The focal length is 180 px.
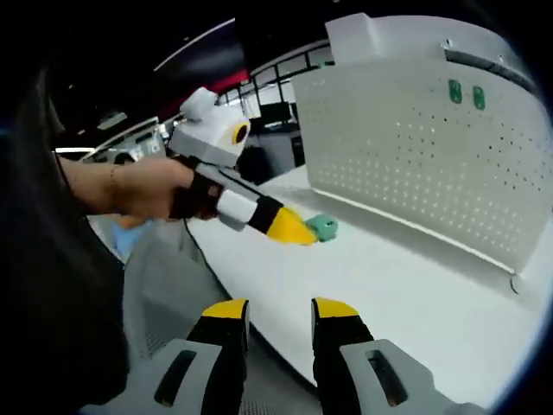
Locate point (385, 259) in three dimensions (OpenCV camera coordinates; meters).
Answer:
(0.203, 0.088, 0.302)

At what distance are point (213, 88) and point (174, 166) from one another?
69.3 centimetres

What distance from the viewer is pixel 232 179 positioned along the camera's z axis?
7.72 inches

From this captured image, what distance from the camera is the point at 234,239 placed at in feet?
1.479

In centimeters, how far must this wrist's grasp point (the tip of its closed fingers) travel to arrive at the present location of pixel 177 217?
15.8

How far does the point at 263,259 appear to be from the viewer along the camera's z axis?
14.73 inches

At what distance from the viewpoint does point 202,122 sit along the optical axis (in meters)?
0.148

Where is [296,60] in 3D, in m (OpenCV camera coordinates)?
(0.388, -3.523, 3.077)

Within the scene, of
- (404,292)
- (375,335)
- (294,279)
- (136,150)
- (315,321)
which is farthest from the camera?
(136,150)

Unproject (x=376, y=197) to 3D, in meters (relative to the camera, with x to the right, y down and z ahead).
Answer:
(0.241, -0.041, 0.412)

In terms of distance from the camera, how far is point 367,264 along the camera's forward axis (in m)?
0.307

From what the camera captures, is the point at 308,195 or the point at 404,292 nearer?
the point at 404,292

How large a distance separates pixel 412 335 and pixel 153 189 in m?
0.375

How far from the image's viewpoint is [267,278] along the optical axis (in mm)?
330

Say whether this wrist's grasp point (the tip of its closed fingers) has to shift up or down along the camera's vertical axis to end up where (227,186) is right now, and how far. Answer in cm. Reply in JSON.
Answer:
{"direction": "up", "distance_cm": 7.9}

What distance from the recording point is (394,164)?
0.333 meters

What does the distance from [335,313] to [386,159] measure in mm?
375

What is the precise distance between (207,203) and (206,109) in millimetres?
92

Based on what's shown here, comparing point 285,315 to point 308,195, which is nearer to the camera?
point 285,315

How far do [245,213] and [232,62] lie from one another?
727mm

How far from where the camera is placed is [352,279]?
28.7 centimetres

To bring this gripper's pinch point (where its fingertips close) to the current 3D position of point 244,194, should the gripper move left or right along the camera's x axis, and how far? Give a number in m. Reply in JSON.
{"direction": "left", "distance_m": 0.041}

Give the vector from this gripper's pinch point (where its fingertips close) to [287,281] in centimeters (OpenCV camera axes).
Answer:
(0.2, 6.6, 18.8)

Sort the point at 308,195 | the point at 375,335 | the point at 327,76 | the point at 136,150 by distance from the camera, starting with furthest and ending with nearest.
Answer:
the point at 136,150 → the point at 308,195 → the point at 327,76 → the point at 375,335

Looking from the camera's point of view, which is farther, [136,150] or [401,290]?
[136,150]

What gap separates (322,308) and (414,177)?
362mm

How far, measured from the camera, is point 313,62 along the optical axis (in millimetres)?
2864
